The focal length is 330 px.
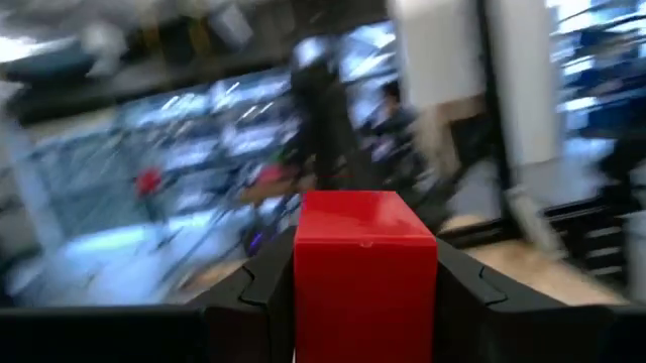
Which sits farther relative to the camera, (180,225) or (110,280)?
(180,225)

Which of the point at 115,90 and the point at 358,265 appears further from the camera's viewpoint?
the point at 115,90

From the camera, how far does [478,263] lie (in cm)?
7.7

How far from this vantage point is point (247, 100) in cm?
406.5

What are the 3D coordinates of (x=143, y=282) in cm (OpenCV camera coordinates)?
(-185.4, 100.5, 331.8)

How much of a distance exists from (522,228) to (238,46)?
4020 millimetres

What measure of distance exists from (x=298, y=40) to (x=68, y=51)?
8.975 ft

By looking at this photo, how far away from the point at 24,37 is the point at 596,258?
213.67 inches

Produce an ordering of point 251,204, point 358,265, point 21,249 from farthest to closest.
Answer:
point 21,249 → point 251,204 → point 358,265

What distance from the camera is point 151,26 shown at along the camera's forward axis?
3.855m

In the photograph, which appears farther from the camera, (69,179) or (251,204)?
(69,179)

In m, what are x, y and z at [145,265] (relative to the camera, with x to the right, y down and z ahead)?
(-2.126, 0.962, 3.851)

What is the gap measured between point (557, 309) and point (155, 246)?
4.784 metres

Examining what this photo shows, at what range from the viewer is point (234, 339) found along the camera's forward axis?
0.144 ft

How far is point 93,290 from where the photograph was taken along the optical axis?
342.8cm

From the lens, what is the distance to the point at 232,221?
4.192 meters

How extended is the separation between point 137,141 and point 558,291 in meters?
4.539

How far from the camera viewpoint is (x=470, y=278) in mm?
69

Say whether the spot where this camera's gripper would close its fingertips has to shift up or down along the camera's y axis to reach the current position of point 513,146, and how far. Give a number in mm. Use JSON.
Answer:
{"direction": "up", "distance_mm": 93}

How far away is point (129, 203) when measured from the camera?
13.671ft

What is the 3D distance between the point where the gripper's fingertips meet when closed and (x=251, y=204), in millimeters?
2019

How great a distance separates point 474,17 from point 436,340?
0.664 metres

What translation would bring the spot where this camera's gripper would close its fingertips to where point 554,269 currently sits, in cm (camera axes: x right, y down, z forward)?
(36.4, 12.0, 41.7)

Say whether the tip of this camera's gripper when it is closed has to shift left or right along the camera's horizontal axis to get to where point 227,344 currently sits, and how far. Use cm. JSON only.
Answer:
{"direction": "left", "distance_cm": 2.3}

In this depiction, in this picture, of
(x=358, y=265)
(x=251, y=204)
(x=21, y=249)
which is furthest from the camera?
(x=21, y=249)

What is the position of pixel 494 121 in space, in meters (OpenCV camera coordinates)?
(0.322, -0.121, 0.620)

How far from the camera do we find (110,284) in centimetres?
348.2
